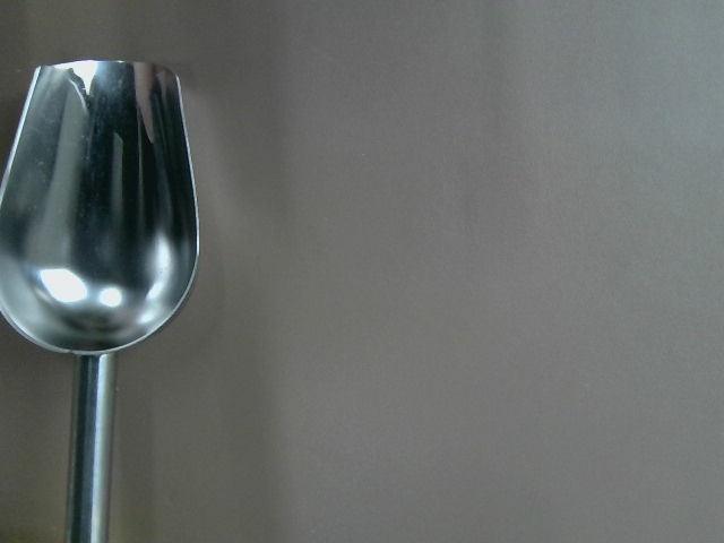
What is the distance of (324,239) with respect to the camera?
0.289 metres

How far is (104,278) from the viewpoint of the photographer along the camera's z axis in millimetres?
261

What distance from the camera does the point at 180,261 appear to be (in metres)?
0.261

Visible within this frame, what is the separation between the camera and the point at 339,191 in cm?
28.7

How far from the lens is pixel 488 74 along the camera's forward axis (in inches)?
11.12

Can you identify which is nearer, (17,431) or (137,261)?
(137,261)

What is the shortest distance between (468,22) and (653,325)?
0.652 ft

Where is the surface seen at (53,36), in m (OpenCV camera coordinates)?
(-0.163, -0.123, 0.274)

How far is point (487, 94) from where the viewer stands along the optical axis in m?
0.284

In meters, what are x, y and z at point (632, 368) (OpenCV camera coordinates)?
(0.156, 0.057, 0.302)

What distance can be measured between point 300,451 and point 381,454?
47mm

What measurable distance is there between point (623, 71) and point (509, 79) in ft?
0.206

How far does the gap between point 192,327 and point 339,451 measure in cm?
11.0

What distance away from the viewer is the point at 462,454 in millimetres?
304

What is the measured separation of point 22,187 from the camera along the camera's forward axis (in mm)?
252

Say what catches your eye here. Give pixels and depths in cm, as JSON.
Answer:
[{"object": "steel scoop", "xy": [100, 203], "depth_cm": 26.1}]

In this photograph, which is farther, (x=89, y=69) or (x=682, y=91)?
(x=682, y=91)

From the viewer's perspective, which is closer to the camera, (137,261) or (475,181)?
(137,261)
